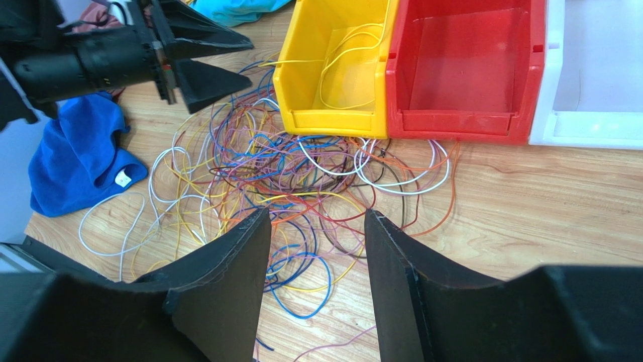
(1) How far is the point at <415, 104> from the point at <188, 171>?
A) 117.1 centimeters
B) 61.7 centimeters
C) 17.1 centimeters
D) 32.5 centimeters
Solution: D
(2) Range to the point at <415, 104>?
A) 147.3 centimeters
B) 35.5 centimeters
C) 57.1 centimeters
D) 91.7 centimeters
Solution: B
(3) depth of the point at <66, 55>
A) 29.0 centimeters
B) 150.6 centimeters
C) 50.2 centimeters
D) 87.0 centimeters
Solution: A
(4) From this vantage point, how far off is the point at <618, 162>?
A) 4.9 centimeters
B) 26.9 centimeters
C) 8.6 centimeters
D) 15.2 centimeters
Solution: B
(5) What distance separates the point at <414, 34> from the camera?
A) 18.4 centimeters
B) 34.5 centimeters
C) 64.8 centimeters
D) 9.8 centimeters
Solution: B
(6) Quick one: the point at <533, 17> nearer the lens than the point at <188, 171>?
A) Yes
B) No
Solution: A
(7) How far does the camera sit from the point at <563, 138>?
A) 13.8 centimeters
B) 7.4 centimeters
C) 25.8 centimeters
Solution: C
